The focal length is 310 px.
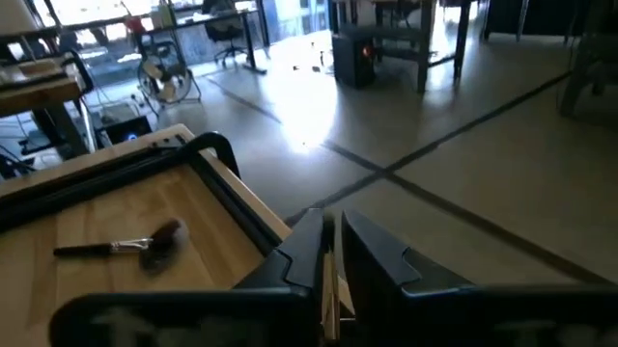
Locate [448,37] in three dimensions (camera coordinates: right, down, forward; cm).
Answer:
(166.2, -157.7, 366.2)

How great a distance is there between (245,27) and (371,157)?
3183 millimetres

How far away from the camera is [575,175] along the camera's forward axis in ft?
5.460

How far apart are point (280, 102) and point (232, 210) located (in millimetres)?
2900

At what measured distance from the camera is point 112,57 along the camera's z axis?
3.473 meters

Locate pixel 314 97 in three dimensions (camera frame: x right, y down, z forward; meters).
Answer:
(0.073, -0.740, 3.171)

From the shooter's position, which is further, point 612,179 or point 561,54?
point 561,54

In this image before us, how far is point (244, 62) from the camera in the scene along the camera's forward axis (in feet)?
15.732

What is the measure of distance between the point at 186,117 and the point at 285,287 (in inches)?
132.27

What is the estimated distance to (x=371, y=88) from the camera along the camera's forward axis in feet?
10.577

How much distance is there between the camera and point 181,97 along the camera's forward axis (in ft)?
11.679

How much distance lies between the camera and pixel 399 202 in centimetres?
165.7

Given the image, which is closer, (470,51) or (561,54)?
(561,54)

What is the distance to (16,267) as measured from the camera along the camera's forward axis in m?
0.346

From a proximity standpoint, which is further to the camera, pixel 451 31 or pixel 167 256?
pixel 451 31

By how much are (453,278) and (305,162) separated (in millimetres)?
2064

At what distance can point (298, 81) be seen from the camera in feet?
12.171
